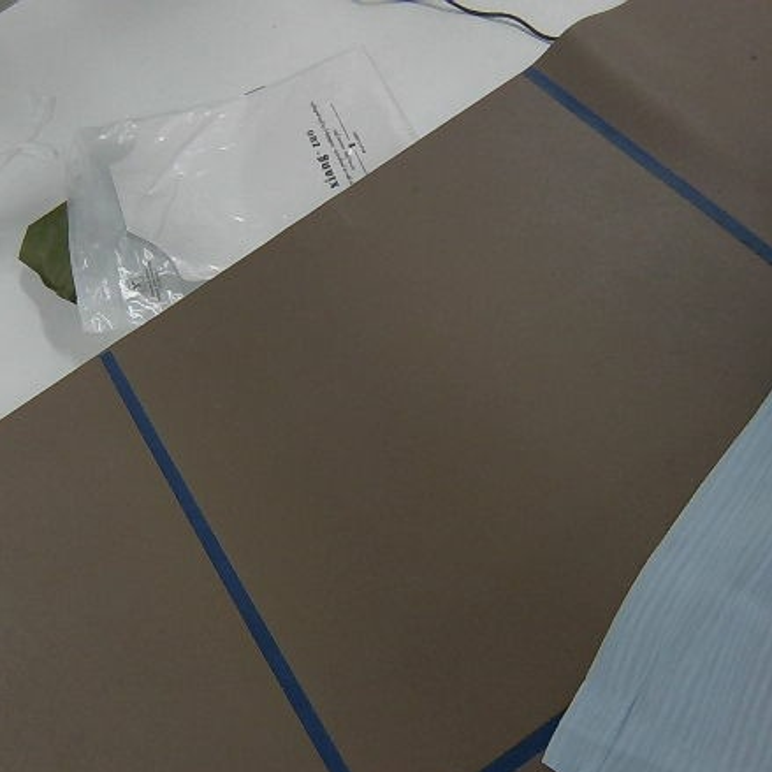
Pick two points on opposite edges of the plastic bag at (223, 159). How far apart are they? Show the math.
Real size: about 36.2 cm
Opposite edges: (70, 252), (374, 68)
Apparent size = sqrt((374 - 70)^2 + (252 - 68)^2) = 355 px
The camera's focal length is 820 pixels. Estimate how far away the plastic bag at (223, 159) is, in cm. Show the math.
Distance = focal length * real size / apparent size = 820 * 36.2 / 355 = 83.6 cm
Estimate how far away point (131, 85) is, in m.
0.921
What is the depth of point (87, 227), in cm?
75.7
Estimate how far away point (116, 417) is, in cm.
59.0
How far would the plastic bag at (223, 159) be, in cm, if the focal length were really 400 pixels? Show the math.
Distance = focal length * real size / apparent size = 400 * 36.2 / 355 = 40.8 cm
